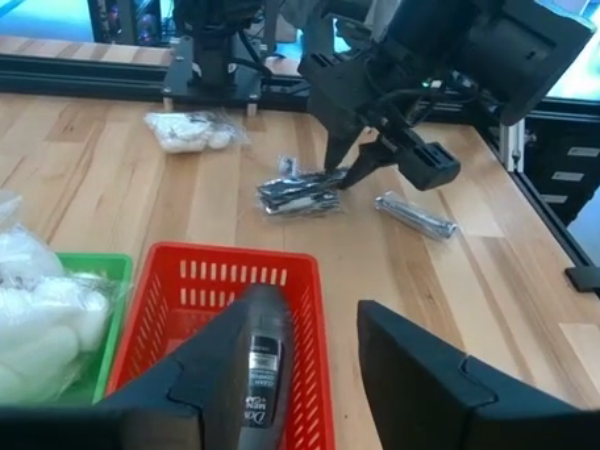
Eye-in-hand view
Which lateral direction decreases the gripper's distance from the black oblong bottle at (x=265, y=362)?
left

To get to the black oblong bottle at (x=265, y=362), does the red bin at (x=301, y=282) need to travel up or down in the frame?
down

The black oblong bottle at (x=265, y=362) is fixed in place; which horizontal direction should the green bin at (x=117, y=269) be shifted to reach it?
right

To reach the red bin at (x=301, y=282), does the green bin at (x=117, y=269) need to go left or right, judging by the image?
right

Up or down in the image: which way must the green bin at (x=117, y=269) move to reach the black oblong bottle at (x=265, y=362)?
down

